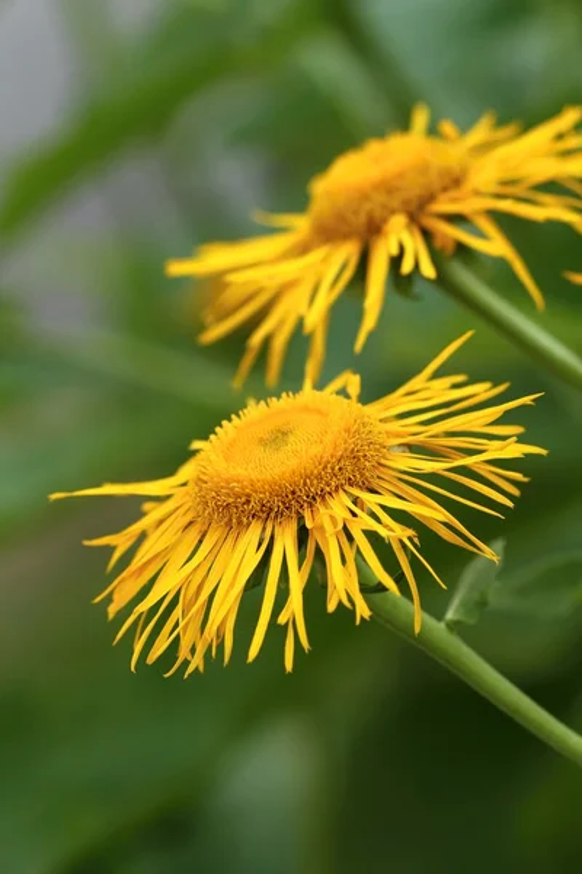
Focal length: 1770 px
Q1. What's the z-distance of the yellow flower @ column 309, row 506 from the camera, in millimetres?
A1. 254 mm

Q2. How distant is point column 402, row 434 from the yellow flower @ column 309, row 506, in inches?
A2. 0.8 in

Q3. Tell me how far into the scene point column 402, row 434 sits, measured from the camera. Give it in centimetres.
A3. 26.5 cm

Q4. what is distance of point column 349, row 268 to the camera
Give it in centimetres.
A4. 31.5 cm

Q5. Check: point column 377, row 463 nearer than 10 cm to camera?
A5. No

